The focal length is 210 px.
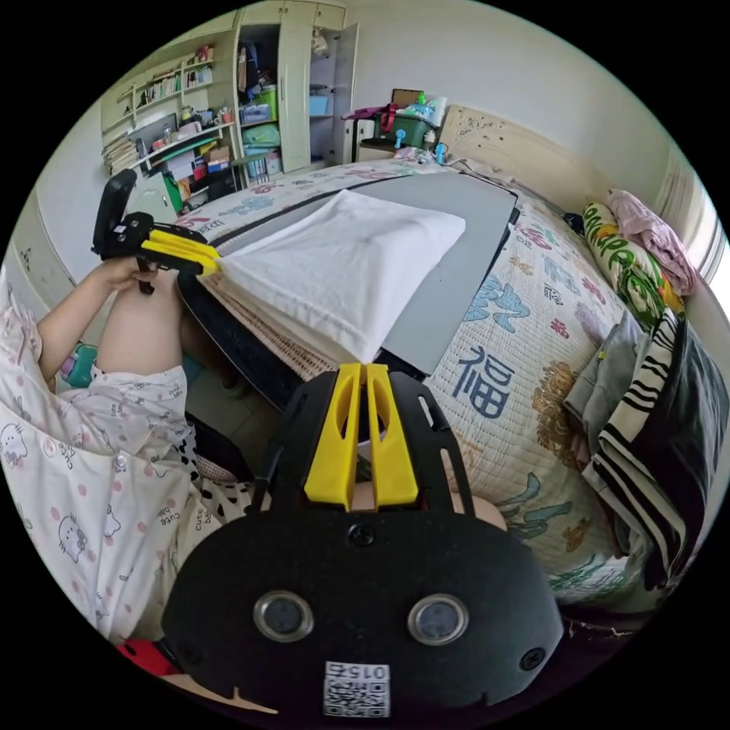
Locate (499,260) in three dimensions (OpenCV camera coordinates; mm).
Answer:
(396, -329, 516)

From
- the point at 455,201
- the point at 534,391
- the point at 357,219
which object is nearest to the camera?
the point at 534,391

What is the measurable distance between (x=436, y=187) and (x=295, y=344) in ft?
3.577

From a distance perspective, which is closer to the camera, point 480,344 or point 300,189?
point 480,344

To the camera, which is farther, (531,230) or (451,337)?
(531,230)

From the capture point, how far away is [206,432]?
476mm

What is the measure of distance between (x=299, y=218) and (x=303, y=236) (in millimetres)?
182

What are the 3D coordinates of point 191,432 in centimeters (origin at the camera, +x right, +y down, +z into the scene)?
(-44.1, 15.3, 42.6)

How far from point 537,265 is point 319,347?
2.565ft

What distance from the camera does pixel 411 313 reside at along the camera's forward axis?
0.355 m

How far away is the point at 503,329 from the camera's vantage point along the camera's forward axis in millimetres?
387

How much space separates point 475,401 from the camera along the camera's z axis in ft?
1.041

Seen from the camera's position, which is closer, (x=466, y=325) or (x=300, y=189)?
(x=466, y=325)

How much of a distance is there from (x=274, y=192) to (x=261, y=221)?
15.54 inches

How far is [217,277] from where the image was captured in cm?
40.4

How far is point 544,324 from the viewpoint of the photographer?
0.418m

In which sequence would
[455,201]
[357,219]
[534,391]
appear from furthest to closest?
[455,201]
[357,219]
[534,391]

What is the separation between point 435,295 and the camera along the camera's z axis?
383 mm

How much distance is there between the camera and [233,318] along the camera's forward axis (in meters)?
0.367

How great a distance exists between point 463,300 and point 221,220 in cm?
85.2

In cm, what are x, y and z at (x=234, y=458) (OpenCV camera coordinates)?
(-38.1, 25.1, 52.9)

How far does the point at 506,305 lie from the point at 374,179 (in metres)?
0.990

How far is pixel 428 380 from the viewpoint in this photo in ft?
1.055
